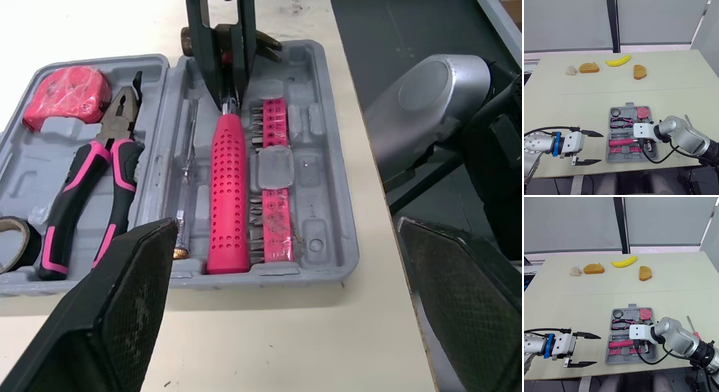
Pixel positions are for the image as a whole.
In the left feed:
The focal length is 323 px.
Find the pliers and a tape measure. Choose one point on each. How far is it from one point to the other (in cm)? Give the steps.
Pliers: at (89, 188), depth ≈ 21.8 cm
Tape measure: at (70, 86), depth ≈ 26.1 cm
Difference across the image ≈ 9.4 cm
Depth difference = 26.1 − 21.8 = 4.3 cm
Distance = √(difference across the image² + depth difference²) = √(9.4² + 4.3²) = 10.3 cm
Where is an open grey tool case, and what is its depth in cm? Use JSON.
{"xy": [318, 172], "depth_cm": 21.1}
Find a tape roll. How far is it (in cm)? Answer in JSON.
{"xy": [16, 236], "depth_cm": 20.6}
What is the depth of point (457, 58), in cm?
31.2
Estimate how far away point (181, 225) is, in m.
0.194
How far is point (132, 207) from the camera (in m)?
0.202
